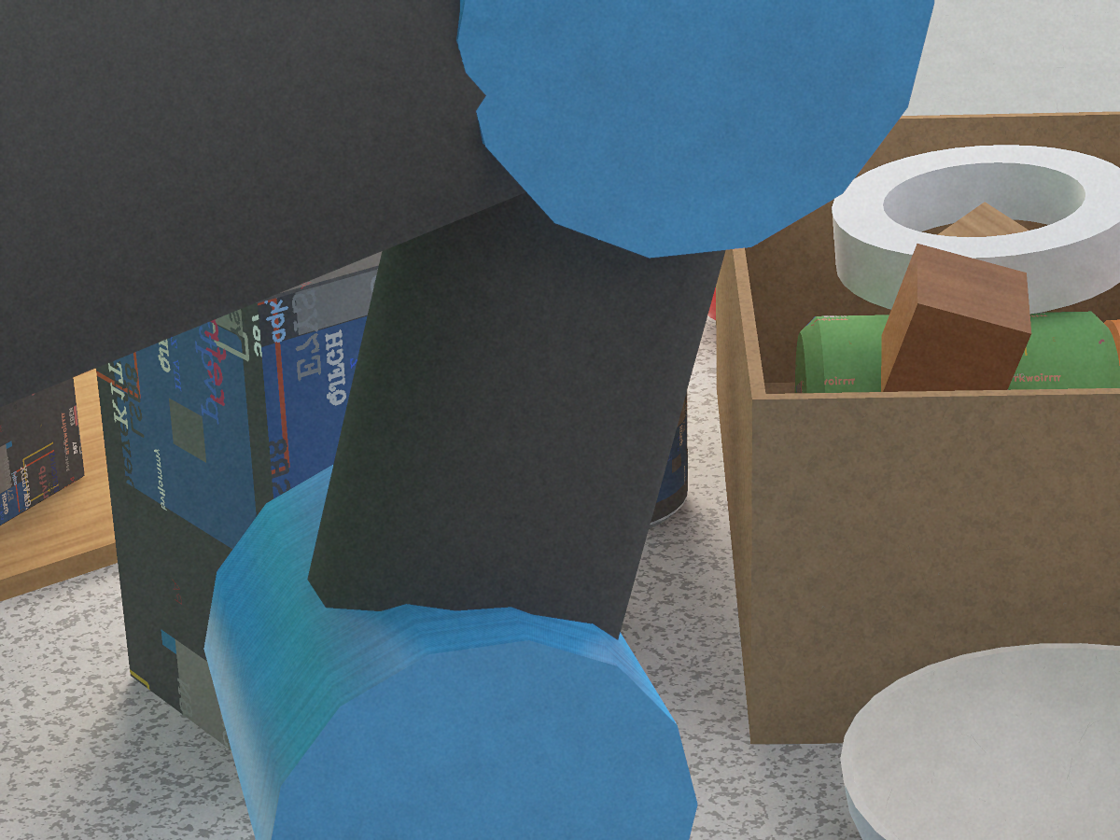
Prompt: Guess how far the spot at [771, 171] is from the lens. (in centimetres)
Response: Depth: 50.6 cm.

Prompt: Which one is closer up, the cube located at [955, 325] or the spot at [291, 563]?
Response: The spot at [291, 563] is in front.

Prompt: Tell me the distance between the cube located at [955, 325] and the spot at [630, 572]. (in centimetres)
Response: About 26.9 cm.

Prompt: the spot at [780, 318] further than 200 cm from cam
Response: No

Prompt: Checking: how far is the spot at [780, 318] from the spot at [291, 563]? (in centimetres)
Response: Looks like 47.1 cm.

